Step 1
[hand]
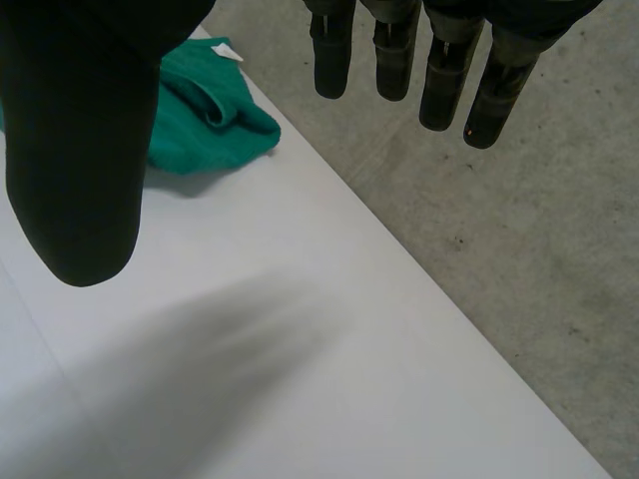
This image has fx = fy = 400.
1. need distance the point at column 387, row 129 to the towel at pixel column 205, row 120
About 318 millimeters.
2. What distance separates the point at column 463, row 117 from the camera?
597 millimeters.
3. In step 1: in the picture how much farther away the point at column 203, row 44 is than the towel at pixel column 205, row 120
Something like 241 millimeters.
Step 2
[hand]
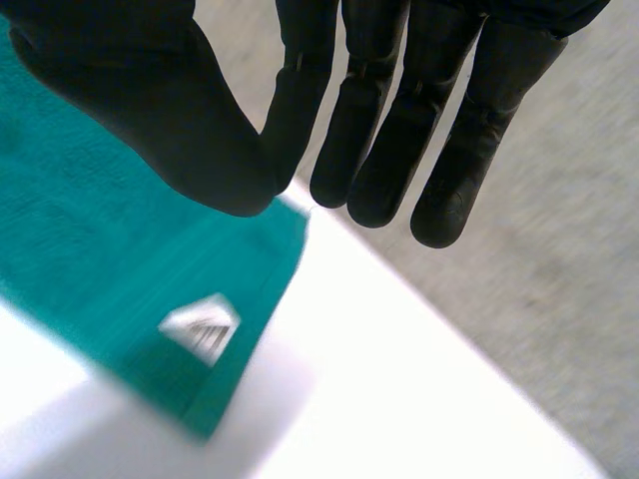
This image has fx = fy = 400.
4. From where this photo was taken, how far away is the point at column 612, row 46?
487 millimeters, roughly.
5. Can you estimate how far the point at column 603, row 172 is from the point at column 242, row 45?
I get 602 millimeters.
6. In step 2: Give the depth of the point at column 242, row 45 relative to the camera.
It's about 702 millimeters away.
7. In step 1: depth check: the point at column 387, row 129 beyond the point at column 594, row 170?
yes
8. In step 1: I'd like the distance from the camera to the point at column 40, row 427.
I'd say 220 millimeters.
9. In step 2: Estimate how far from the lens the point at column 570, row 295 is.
Approximately 541 millimeters.
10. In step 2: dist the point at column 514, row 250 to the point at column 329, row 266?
I'd say 275 millimeters.
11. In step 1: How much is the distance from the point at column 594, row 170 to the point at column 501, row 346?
Roughly 291 millimeters in a straight line.
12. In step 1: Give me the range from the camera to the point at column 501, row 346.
I'd estimate 616 millimeters.
